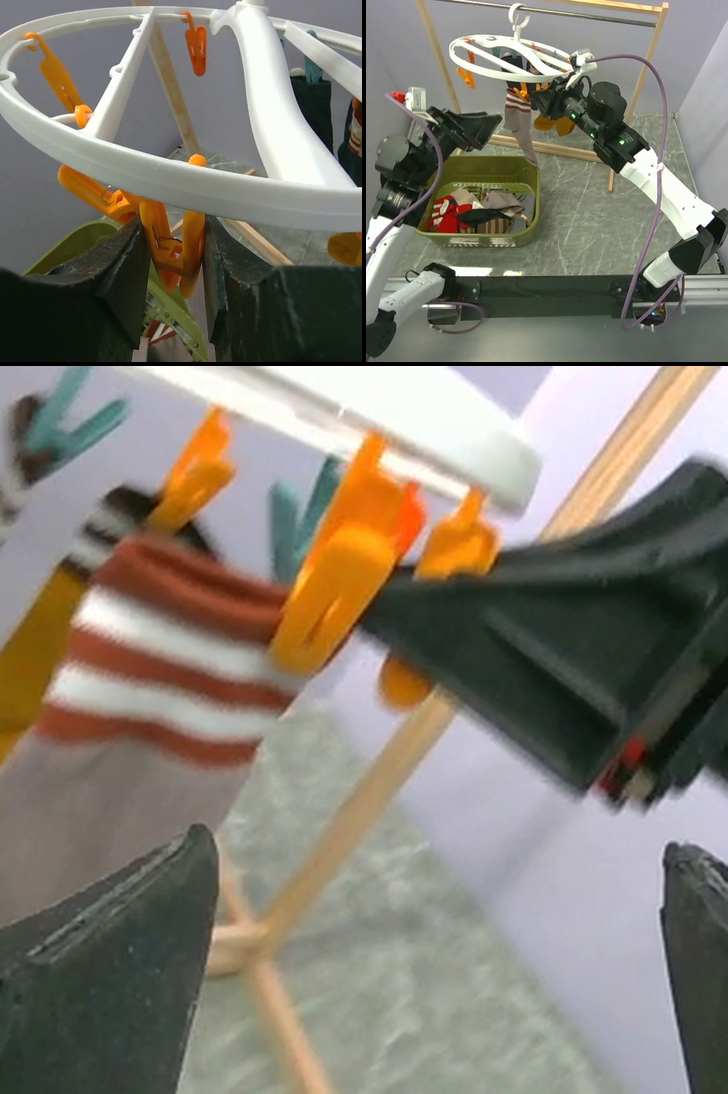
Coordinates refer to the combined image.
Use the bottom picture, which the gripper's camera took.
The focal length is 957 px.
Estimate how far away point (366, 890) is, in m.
0.895
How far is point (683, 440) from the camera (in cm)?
85.3
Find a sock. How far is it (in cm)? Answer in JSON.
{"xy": [103, 778], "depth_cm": 26.2}
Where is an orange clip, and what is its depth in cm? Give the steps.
Location: (339, 559)
Opposite edges: (314, 544), (386, 580)
Size in pixels = sqrt((386 - 314)^2 + (580 - 544)^2) = 80 px
True size: about 1.9 cm
Distance from the camera = focal length * true size / size in pixels = 957 * 1.9 / 80 = 22.7 cm
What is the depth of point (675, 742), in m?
0.262
